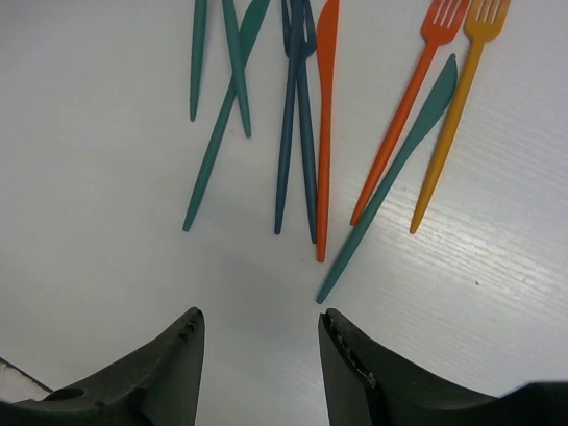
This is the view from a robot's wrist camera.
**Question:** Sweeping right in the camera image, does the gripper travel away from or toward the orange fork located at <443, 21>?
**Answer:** toward

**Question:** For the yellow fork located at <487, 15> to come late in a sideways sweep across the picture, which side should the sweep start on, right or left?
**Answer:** left

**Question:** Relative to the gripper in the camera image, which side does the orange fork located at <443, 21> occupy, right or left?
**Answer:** right

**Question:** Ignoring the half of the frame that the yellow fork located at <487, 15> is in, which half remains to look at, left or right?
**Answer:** left

